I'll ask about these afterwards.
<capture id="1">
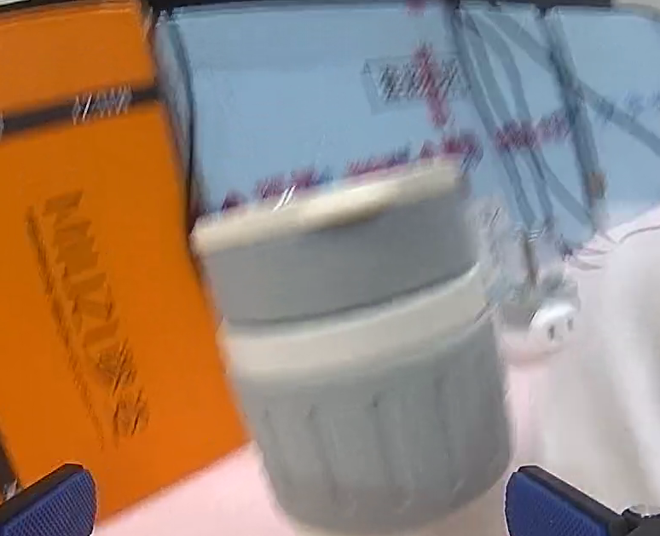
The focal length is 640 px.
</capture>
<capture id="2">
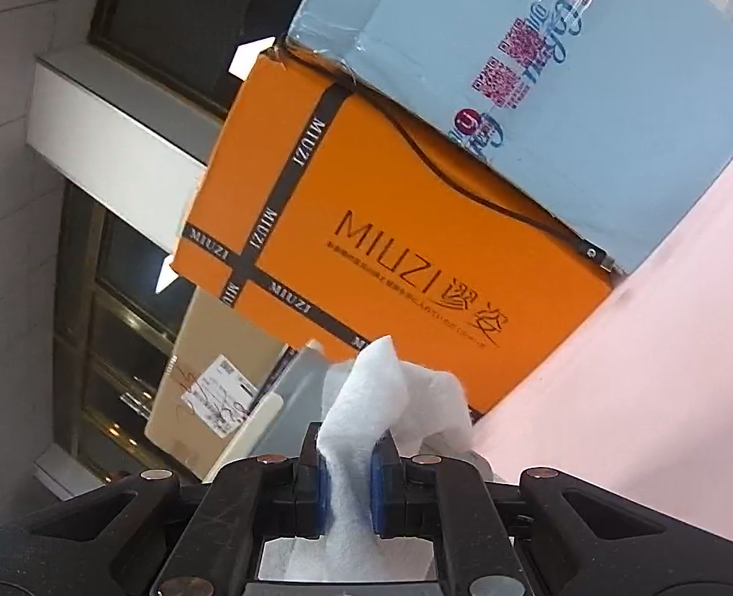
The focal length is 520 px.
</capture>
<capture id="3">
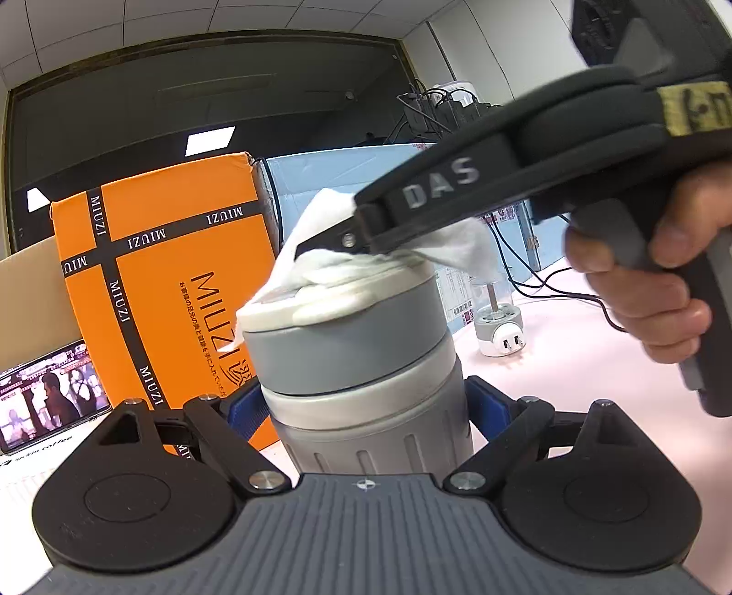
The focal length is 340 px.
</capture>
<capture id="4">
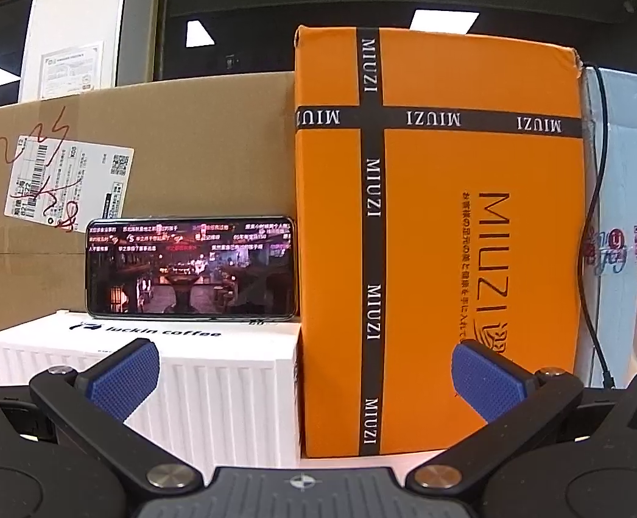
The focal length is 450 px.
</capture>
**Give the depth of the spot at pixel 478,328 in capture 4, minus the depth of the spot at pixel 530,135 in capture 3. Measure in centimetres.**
23.4 centimeters

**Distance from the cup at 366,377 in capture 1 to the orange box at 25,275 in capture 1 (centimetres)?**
23.3 centimeters

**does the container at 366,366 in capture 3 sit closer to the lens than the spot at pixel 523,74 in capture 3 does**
Yep

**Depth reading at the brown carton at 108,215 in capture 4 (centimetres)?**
35.2 centimeters

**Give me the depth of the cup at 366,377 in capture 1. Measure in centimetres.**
15.9 centimeters

